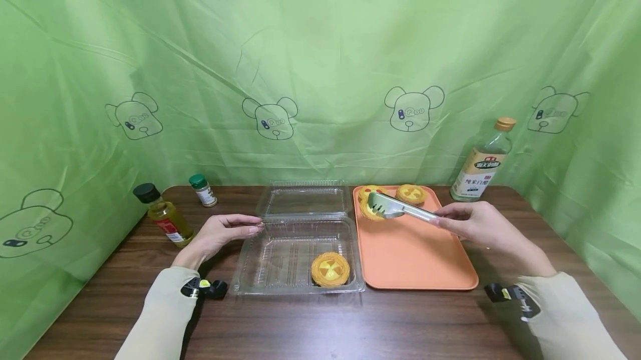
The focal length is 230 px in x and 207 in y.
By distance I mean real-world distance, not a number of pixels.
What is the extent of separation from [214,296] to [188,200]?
0.37m

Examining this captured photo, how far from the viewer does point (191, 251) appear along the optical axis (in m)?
0.42

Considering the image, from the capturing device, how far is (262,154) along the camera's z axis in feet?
1.97

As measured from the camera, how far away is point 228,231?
456mm

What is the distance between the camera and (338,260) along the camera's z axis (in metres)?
0.45

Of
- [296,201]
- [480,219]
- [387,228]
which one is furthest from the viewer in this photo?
[296,201]

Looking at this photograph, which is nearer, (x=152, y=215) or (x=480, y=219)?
(x=480, y=219)

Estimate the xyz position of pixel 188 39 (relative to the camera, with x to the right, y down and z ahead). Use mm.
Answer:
(-245, -284, 425)

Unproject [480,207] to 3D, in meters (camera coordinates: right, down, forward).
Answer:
(0.264, 0.052, 0.390)

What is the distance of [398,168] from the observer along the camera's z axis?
2.077 feet

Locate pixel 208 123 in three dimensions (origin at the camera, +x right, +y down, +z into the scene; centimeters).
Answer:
(-26.9, -14.5, 55.0)

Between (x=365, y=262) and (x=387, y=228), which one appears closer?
(x=365, y=262)

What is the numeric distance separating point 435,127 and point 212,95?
1.646 feet

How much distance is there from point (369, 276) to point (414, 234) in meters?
0.17

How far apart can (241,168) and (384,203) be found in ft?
1.31

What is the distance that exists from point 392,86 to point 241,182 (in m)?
0.49

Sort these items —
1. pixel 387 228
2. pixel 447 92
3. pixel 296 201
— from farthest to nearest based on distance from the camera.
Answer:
pixel 296 201 → pixel 387 228 → pixel 447 92

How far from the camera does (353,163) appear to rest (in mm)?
629

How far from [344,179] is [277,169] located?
19.0cm

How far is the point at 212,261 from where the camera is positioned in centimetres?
49.6

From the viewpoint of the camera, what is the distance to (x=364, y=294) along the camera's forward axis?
0.43 m

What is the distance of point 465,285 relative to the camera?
42.9 centimetres

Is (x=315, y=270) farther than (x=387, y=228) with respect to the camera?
No
